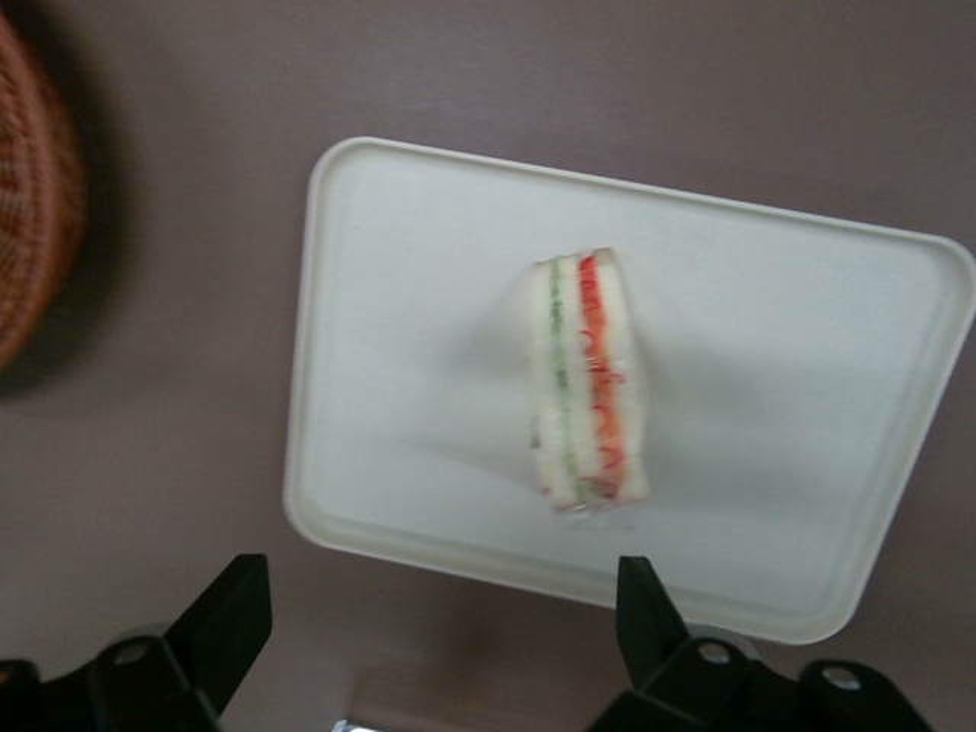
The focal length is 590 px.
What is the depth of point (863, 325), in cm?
34.0
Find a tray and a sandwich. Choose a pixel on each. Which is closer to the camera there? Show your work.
Tray: pixel (414, 307), depth ~ 36.6 cm
Sandwich: pixel (589, 380), depth ~ 31.3 cm
Compare the depths: 31.3 < 36.6
Closer to the camera: sandwich
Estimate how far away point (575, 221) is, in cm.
34.2
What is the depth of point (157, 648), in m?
0.107
